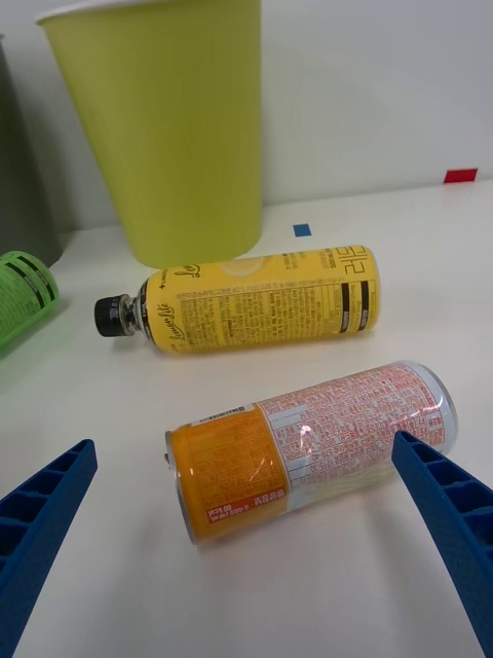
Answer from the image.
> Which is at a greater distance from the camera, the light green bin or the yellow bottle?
The light green bin
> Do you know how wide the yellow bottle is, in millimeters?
~70 millimetres
